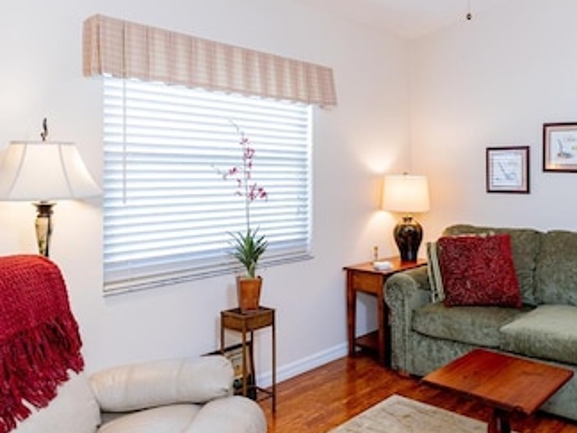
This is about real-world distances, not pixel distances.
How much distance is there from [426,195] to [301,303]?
127 centimetres

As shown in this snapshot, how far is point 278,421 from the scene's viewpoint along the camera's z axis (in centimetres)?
303

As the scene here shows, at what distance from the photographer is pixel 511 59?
3702mm

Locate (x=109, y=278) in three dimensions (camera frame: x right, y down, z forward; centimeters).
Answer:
(-87, 31, 295)

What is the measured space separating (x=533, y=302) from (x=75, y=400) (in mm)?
2660

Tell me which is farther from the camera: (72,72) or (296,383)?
(296,383)

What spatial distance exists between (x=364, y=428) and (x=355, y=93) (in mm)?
2357

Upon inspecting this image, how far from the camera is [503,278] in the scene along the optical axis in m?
3.24

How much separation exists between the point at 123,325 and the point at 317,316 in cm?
136

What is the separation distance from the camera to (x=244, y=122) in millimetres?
3393

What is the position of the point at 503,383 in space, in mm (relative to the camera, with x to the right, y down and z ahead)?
(950, 740, 2212)

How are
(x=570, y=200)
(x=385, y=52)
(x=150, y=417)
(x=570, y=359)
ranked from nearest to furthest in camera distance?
(x=150, y=417), (x=570, y=359), (x=570, y=200), (x=385, y=52)

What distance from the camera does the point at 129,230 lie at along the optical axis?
301cm

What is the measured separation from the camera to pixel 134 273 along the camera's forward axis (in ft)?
9.95

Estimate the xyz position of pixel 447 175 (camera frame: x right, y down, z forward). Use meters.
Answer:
(1.34, -0.34, 4.21)

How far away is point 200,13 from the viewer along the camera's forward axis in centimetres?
313

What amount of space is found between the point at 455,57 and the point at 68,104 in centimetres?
282

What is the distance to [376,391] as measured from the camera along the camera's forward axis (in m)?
3.30

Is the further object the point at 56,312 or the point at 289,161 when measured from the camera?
the point at 289,161

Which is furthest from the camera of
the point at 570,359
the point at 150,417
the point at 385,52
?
the point at 385,52

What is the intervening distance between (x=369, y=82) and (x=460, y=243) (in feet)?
4.93

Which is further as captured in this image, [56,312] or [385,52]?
[385,52]

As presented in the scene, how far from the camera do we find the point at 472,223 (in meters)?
4.04
